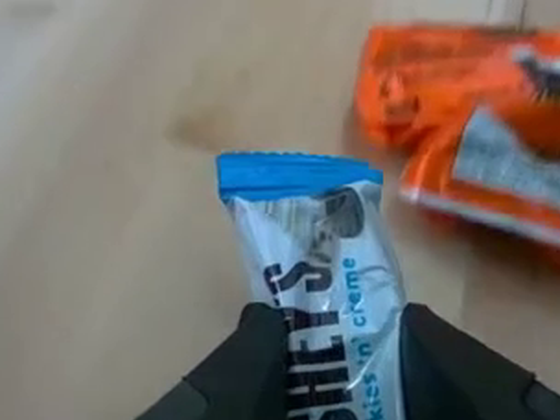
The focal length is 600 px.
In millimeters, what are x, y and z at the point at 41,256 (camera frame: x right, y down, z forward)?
(-58, 12, 146)

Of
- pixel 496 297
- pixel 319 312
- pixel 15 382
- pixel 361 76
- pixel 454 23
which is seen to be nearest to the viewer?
pixel 319 312

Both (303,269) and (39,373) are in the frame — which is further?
(39,373)

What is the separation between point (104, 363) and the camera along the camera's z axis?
13.4 centimetres

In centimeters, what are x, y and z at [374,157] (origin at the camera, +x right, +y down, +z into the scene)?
(2.7, -1.5, 17.1)

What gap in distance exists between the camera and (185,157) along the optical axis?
0.542ft

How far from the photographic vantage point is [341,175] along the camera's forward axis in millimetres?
118

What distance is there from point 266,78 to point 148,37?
39 millimetres

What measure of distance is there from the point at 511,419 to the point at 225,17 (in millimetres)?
161

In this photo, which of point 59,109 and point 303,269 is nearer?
point 303,269

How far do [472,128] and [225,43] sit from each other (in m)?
0.082

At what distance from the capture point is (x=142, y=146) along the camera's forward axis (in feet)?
0.543

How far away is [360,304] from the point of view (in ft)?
0.336

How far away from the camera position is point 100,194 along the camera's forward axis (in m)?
0.157

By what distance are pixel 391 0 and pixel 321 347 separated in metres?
0.147

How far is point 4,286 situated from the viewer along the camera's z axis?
0.463 feet

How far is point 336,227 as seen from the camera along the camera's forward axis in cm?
11.0

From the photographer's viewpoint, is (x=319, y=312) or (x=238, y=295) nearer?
(x=319, y=312)

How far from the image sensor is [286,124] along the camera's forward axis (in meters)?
0.174

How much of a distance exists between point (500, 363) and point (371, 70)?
0.116 m

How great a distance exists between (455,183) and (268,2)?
0.093 metres

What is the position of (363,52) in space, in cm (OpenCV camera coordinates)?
(2.7, -5.0, 19.0)

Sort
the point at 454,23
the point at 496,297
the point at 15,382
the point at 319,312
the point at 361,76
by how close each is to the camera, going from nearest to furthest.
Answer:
the point at 319,312 → the point at 15,382 → the point at 496,297 → the point at 361,76 → the point at 454,23
